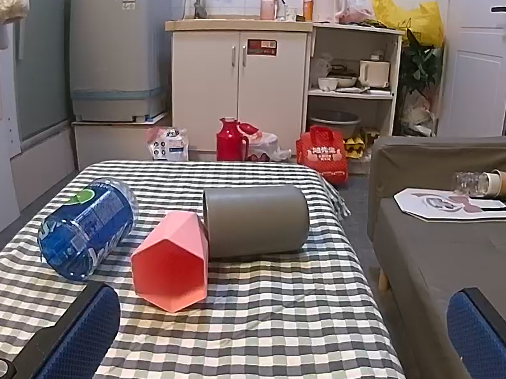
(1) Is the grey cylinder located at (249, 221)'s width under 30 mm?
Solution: No
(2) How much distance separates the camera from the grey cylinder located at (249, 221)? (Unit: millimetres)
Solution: About 370 mm
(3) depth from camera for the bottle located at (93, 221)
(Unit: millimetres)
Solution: About 334 mm
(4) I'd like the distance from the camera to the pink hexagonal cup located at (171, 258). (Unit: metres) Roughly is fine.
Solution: About 0.30 m
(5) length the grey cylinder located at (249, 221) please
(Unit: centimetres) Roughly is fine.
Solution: About 10 cm
